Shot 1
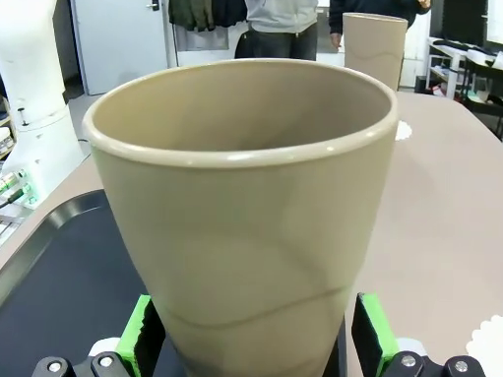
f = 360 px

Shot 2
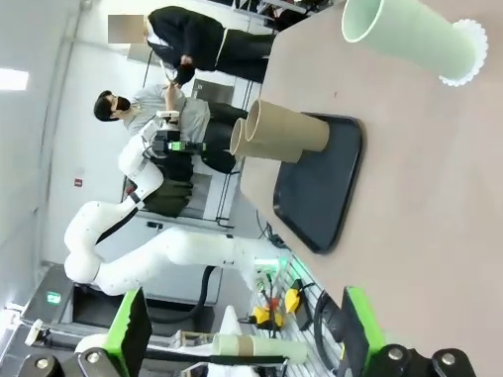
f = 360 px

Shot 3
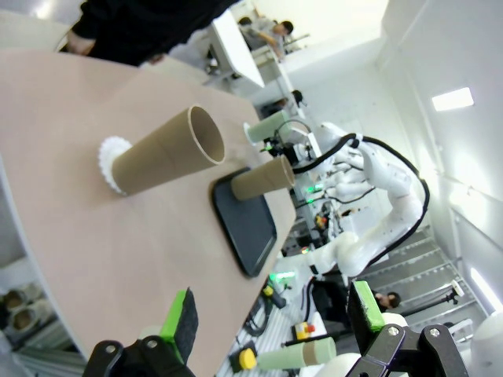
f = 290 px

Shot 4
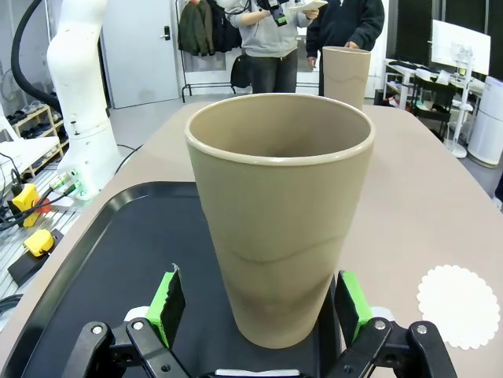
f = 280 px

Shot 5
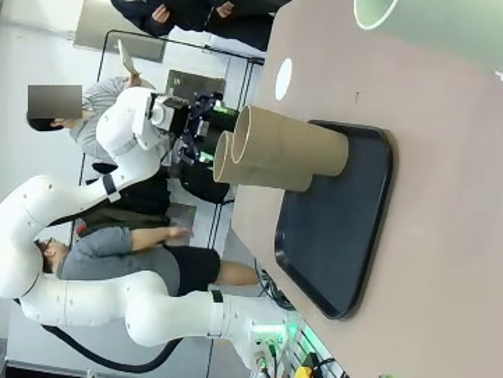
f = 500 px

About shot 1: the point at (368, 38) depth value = 40 centimetres
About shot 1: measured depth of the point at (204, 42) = 390 centimetres
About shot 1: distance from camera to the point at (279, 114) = 14 centimetres
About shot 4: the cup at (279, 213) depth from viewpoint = 10 centimetres
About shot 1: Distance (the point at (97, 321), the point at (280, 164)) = 21 centimetres
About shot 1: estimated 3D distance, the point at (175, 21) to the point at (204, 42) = 45 centimetres
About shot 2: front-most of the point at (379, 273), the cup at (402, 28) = The cup at (402, 28)
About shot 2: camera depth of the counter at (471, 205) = 36 centimetres
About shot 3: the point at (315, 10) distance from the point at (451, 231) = 427 centimetres
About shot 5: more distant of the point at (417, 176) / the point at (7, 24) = The point at (7, 24)
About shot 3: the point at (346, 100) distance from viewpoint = 511 centimetres
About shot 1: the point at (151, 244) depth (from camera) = 8 centimetres
